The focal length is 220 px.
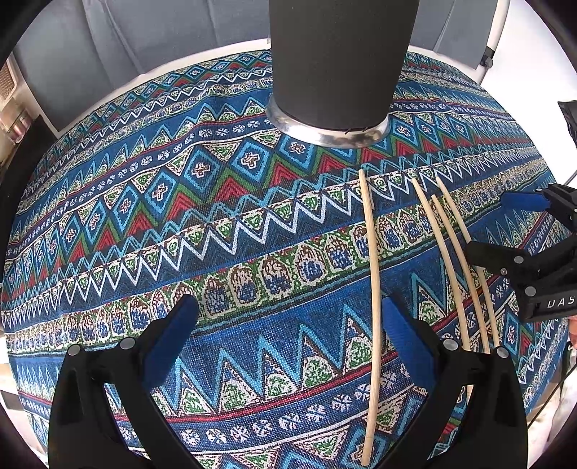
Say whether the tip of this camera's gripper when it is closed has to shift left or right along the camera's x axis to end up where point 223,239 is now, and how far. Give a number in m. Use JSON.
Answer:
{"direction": "left", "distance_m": 0.039}

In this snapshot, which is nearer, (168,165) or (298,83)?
(298,83)

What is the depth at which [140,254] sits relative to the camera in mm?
124

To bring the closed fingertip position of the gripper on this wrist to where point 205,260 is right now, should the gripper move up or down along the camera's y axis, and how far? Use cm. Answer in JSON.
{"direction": "up", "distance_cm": 2.0}

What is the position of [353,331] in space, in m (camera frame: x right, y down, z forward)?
(0.035, 0.051, 0.108)

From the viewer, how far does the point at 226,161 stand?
0.155 meters

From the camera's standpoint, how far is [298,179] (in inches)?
5.76

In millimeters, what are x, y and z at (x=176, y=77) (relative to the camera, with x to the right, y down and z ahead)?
(-154, -218, 223)

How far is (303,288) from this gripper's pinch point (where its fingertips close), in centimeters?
1.7

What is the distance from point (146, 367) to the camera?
0.056 meters

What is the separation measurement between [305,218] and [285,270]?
0.116 ft

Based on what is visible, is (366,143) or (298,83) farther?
(366,143)

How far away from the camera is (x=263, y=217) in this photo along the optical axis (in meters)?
0.136

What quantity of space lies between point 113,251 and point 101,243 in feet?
0.058

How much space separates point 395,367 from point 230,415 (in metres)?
0.094

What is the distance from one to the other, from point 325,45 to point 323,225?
0.371 ft

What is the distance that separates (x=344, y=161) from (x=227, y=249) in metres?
0.104

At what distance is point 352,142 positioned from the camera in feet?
0.528

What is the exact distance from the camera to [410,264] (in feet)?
0.401

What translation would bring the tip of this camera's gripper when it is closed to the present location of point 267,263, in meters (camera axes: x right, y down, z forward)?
(-0.011, -0.019, -0.008)

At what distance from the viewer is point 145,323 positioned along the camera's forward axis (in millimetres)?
106

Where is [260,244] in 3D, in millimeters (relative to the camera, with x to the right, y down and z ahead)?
(-16, 5, 129)

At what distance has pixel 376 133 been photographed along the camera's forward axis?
165mm

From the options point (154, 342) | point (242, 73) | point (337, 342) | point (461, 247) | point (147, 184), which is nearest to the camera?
point (154, 342)

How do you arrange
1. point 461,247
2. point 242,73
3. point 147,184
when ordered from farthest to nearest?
1. point 242,73
2. point 147,184
3. point 461,247

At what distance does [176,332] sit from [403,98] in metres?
0.306
